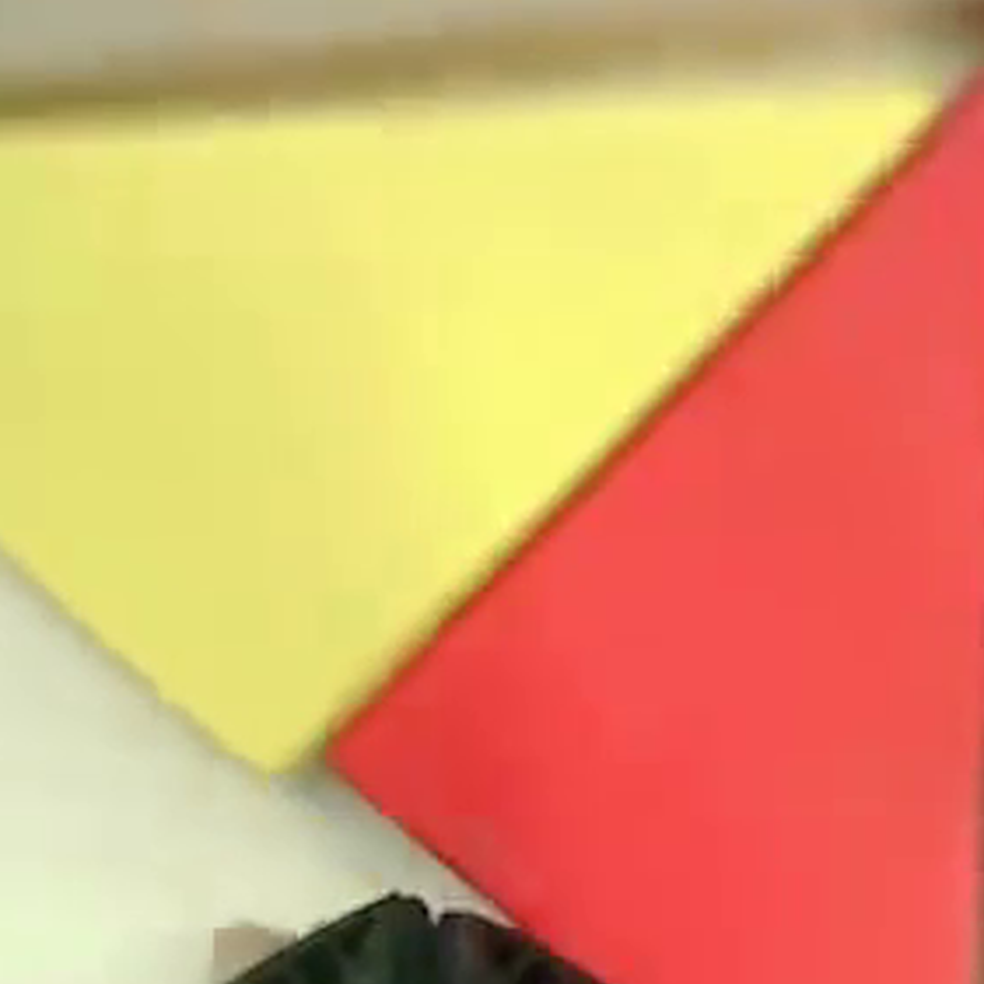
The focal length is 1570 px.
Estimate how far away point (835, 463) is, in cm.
10.8
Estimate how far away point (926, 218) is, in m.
0.10
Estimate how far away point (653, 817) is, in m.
0.12
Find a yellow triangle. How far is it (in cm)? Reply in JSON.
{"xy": [257, 376], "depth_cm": 11.1}
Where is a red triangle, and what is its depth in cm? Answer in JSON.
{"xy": [698, 737], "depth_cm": 11.5}
